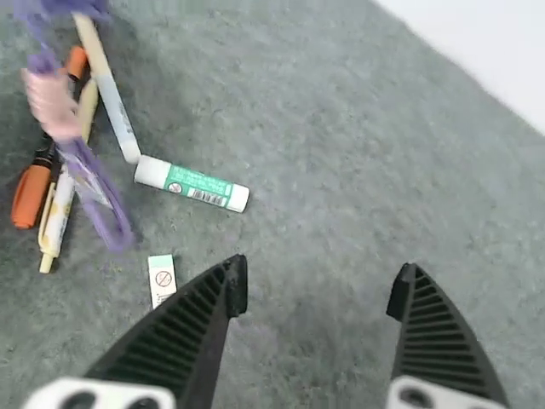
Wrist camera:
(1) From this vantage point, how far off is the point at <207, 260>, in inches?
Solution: 10.7 inches.
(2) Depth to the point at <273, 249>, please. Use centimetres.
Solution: 29.2 centimetres.
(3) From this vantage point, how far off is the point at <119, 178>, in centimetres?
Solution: 27.0 centimetres.
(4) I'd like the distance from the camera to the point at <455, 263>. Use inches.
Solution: 13.9 inches.
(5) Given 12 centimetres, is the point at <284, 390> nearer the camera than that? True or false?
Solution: False.
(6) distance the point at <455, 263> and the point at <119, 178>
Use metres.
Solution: 0.294 metres.
